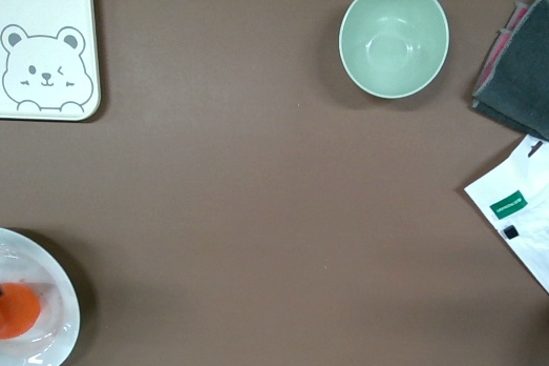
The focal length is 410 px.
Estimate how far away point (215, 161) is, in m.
0.531
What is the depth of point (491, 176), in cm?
51.6
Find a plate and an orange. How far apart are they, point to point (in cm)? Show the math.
Plate: pixel (14, 258), depth ≈ 55.9 cm
Orange: pixel (11, 314), depth ≈ 52.6 cm
Gap in the image plane ≈ 7.6 cm
Depth gap = 55.9 − 52.6 = 3.3 cm
Total distance = √(gap in the image plane² + depth gap²) = √(7.6² + 3.3²) = 8.3 cm
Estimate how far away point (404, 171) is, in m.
0.527
